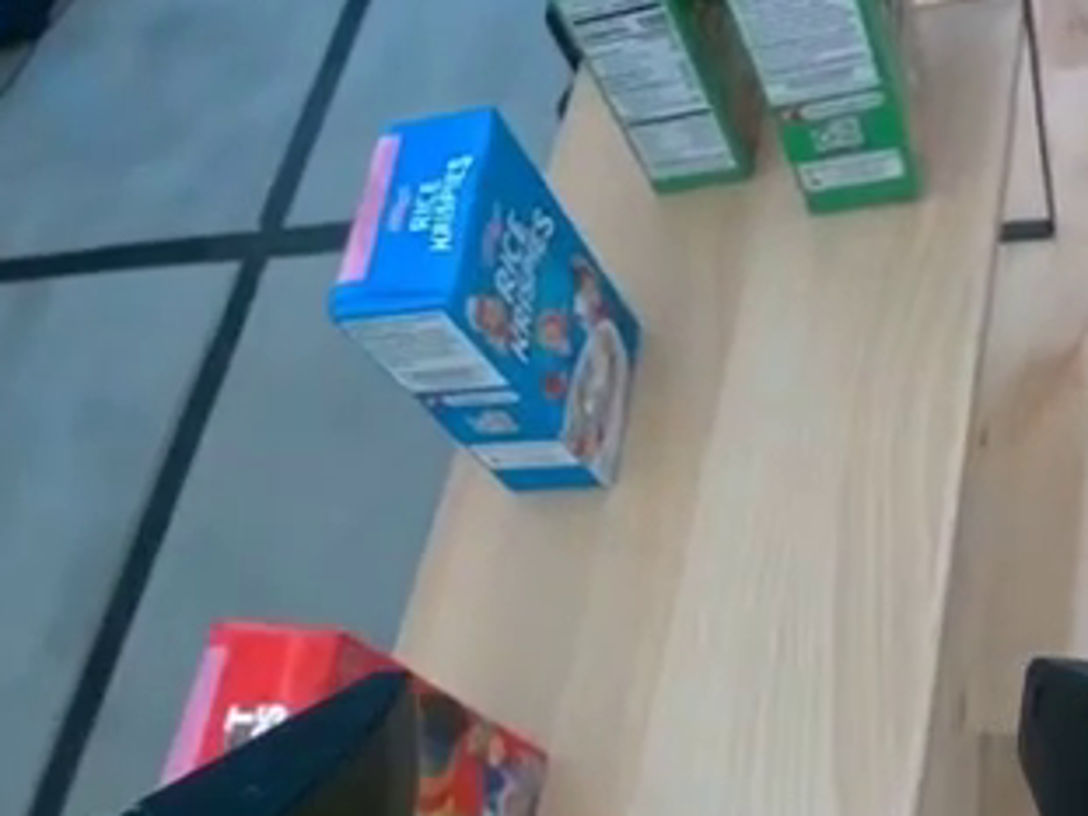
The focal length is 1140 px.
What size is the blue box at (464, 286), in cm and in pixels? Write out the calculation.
Real span: about 13.6 cm
Edges: (373, 154), (602, 485)
Span in the image = sqrt((602 - 373)^2 + (485 - 154)^2) = 402 px
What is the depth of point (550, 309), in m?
0.38
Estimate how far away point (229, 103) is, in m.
2.50
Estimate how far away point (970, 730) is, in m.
0.47
